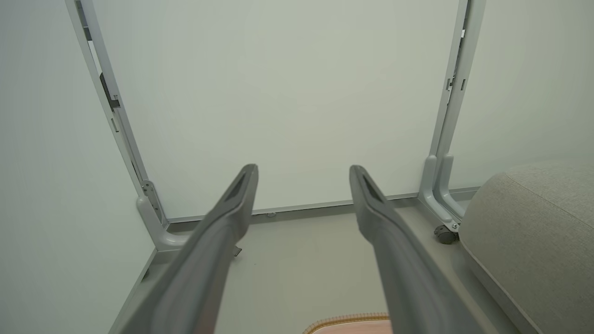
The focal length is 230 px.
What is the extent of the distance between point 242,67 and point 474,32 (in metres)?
0.69

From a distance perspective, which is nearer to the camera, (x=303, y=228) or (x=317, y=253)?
(x=317, y=253)

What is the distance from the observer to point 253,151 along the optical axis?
2.342 ft

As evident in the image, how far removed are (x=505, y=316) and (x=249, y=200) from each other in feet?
2.52

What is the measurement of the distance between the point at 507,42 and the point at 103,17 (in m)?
1.12

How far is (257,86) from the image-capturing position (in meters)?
0.63

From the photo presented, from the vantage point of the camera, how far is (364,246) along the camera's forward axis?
29.16 inches

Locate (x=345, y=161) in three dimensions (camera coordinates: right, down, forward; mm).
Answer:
(165, 2, 769)

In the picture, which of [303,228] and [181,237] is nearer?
[181,237]

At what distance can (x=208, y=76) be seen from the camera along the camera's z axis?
0.61 meters

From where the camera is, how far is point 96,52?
0.54 meters

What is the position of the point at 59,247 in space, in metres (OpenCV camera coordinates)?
(-0.407, 0.149, 0.364)

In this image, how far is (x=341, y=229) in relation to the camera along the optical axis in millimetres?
812

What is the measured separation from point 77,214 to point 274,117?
0.49 meters

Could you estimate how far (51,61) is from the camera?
36.6cm

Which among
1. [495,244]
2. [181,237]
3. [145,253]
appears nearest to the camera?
[495,244]

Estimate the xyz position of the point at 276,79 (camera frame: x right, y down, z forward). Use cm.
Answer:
(-5.7, -22.7, 63.2)

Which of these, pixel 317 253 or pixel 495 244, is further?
pixel 317 253

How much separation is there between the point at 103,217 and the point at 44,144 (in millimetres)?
192

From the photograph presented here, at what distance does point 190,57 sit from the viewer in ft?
1.90

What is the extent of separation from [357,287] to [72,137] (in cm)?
73.6

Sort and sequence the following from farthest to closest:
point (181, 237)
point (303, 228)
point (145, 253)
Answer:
point (303, 228) > point (181, 237) > point (145, 253)

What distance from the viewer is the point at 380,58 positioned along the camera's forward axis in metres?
0.65
